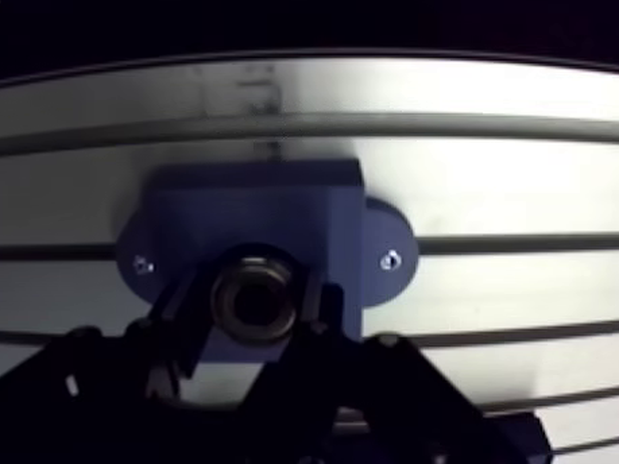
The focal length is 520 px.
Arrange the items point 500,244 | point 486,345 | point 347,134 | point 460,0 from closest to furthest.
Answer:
1. point 460,0
2. point 347,134
3. point 500,244
4. point 486,345

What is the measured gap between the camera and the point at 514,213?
0.637ft

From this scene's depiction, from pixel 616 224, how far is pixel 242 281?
0.158 m

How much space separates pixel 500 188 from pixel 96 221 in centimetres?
16.2

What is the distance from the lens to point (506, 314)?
21.8 cm

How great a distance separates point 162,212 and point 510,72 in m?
0.131

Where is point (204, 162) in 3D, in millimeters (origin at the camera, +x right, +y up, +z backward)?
(-39, 25, -186)

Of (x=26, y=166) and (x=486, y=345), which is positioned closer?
(x=26, y=166)

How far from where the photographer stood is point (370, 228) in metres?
0.189

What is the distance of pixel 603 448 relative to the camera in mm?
272

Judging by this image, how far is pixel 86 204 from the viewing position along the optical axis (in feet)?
0.645

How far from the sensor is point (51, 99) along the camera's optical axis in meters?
0.175

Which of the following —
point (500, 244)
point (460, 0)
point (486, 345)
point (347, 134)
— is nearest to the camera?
point (460, 0)

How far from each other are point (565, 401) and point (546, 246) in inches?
4.20

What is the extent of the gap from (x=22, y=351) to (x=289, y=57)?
201 mm

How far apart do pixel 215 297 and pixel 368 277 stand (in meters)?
0.059

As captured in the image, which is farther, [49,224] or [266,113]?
[49,224]

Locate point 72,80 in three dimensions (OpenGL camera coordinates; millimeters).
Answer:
(-89, 56, -172)

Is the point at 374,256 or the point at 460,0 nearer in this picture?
the point at 460,0

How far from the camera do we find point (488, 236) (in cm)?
20.6

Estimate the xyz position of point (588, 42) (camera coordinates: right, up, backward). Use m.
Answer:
(0.104, 0.072, -0.164)

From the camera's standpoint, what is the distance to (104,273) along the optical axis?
212 mm

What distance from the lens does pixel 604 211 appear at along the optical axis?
19.2cm
